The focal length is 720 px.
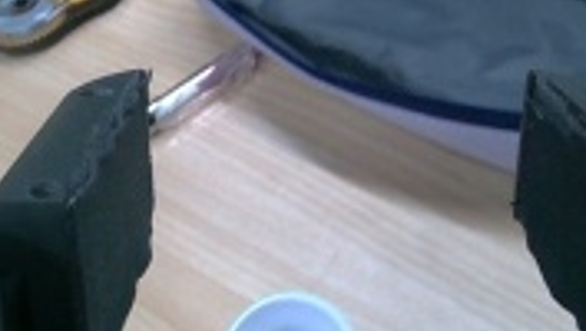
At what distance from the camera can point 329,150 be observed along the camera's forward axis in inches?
10.75

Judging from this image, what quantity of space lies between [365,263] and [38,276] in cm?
18.1

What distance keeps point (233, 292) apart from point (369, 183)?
61mm

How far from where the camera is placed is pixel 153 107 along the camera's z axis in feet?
0.961

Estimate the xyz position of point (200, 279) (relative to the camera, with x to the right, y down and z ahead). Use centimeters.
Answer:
(-3.2, 3.9, 25.3)

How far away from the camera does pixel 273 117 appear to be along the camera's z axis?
28.7cm

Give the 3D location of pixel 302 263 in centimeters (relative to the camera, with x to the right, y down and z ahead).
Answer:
(0.3, 3.2, 25.0)

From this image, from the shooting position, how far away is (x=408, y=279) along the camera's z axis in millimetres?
239

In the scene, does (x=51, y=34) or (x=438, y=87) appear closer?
(x=438, y=87)

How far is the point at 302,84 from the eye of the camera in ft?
0.966

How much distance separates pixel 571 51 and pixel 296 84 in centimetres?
10.7

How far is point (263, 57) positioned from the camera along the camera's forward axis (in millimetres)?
307

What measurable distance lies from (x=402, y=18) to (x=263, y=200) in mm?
96

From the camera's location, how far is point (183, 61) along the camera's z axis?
1.034ft

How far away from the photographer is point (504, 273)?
23.4cm

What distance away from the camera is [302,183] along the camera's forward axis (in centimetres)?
26.7

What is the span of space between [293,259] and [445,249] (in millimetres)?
51

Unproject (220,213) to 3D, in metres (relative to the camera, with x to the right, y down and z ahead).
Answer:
(-0.027, 0.017, 0.267)

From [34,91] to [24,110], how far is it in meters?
0.012
